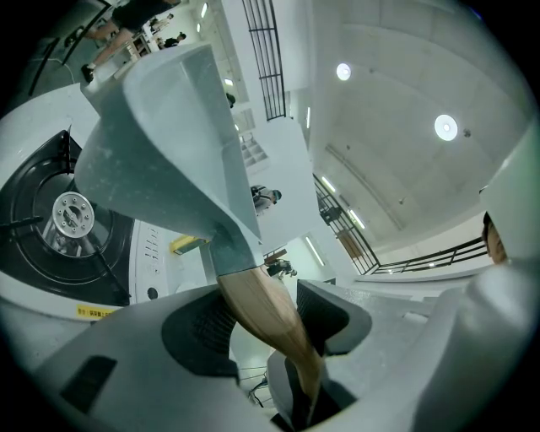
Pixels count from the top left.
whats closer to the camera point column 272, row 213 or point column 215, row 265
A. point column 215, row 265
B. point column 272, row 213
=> A.
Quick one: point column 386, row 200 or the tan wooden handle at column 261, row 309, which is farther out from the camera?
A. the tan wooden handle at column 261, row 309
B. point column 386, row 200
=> B.
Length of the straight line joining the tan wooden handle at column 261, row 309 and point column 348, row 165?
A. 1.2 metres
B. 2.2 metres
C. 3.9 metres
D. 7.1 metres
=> C.
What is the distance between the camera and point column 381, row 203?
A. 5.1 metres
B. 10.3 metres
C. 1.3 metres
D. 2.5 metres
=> D.
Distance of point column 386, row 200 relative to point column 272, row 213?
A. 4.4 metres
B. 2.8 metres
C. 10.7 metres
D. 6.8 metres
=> B.
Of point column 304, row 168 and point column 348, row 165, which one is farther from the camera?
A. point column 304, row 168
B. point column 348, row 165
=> B.
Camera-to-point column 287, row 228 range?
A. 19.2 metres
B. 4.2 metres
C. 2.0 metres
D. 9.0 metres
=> C.
